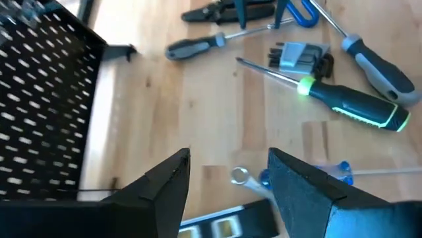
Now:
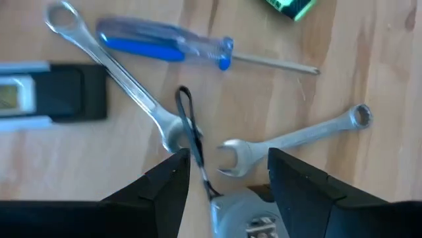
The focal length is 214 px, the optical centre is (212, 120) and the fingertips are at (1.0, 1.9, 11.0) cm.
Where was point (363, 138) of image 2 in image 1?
out of view
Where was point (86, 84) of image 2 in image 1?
[263, 214]
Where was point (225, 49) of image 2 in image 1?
[345, 171]
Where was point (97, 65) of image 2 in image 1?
[264, 200]
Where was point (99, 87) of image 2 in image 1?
[270, 215]
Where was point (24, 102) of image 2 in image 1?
[236, 230]
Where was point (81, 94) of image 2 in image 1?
[262, 221]
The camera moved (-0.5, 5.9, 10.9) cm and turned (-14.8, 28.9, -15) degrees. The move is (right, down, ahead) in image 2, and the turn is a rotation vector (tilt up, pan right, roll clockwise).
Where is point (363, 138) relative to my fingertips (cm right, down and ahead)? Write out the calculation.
Match in image 1: out of view, so can't triangulate
Estimated depth ~ 18.9 cm
Right of the camera ~ 13.5 cm
Down from the camera ~ 1.6 cm
Offset = (right, down, depth) - fingertips = (13.5, 1.6, 18.9) - (1.0, 1.9, 11.0) = (12.5, -0.3, 7.9) cm
Between the fingers? no
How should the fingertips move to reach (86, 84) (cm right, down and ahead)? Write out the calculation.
Match in image 1: (263, 214)
Lens distortion: small
Corrected for the turn = (263, 214) rotated by (14.8, -28.9, 15) degrees = (135, 150)
Shift in y = 150 - 84 = 66 px
Pixels from centre = 150 - 120 = 30 px
Depth = (focal length * move down - pixels from centre * move ahead) / shift = (214 * 5.9 - 30 * 10.9) / 66 = (1262.6 - 327) / 66 = 935.6 / 66 = 14.2 cm
Right of the camera = (x - centre x) * depth / focal length = (86 - 212) * 14.2 / 214 = -8.4 cm
Down from the camera = (y - centre y) * depth / focal length = (84 - 120) * 14.2 / 214 = -2.4 cm
Offset = (right, down, depth) - fingertips = (-8.4, -2.4, 14.2) - (1.0, 1.9, 11.0) = (-9.4, -4.3, 3.2) cm
Between the fingers? no
